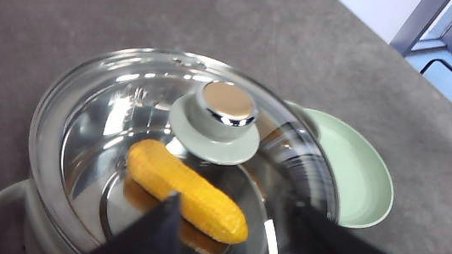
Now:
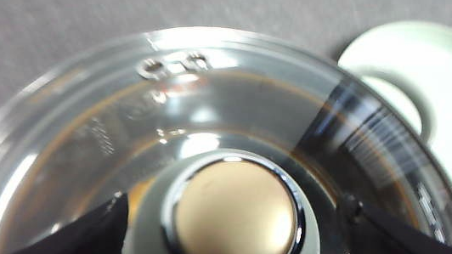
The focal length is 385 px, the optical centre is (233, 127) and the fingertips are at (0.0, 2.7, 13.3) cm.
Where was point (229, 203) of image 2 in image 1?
[227, 93]
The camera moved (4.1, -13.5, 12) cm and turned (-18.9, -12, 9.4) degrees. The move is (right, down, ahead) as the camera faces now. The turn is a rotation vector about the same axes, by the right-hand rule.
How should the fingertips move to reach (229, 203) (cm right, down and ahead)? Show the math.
Same point in image 1: (227, 93)
Lens distortion: small
Without the rotation = (227, 93) rotated by (18.9, 12, -9.4) degrees = (295, -51)
Shift in y = -51 − 203 = -254 px
Pixels from centre = -51 − 127 = -178 px
Depth = (focal length × move down − pixels from centre × move ahead) / shift = (385 × (-13.5) − (-178) × 12) / (-254) = (-5197.5 − (-2136)) / (-254) = -3061.5 / (-254) = 12.1 cm
Right of the camera = (x − centre x) × depth / focal length = (229 − 233) × 12.1 / 385 = -0.1 cm
Down from the camera = (y − centre y) × depth / focal length = (203 − 127) × 12.1 / 385 = 2.4 cm
Offset = (right, down, depth) − fingertips = (-0.1, 2.4, 12.1) − (0.0, 2.7, 13.3) = (-0.1, -0.3, -1.2) cm
Is that point where the fingertips would close? yes
